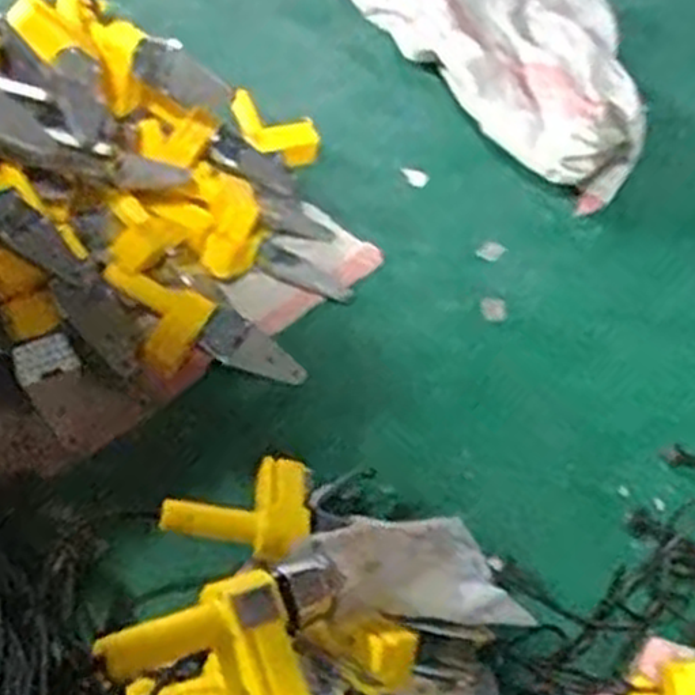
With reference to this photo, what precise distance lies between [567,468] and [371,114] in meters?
0.73

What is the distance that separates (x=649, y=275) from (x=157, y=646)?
38.76 inches

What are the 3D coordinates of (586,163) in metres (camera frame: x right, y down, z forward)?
(0.328, -0.251, 1.382)

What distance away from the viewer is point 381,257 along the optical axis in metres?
1.40

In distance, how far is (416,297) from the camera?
4.586 feet

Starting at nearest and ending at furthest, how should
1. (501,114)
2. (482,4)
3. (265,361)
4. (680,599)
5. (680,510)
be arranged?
(680,599) < (680,510) < (265,361) < (501,114) < (482,4)

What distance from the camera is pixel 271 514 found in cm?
100.7

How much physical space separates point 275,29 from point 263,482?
1083 millimetres

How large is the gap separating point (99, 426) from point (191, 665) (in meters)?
0.36

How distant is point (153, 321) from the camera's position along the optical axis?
1232mm

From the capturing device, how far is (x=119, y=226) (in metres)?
1.25

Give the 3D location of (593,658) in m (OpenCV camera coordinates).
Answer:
(0.248, 0.315, 0.998)

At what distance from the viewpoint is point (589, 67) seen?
56.25 inches

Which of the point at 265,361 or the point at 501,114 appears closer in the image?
the point at 265,361

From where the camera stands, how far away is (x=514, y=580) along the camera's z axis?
1044 millimetres

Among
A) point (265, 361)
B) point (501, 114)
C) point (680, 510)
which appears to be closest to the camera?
point (680, 510)

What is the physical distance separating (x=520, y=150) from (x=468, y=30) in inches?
11.54

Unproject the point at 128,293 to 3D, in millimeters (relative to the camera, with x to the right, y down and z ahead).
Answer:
(-275, -68, 1226)

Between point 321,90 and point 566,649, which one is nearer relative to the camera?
point 566,649

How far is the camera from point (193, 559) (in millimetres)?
1019

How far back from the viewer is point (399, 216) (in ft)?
4.78

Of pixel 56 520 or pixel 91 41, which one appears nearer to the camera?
pixel 56 520

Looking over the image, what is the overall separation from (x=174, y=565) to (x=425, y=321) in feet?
1.74
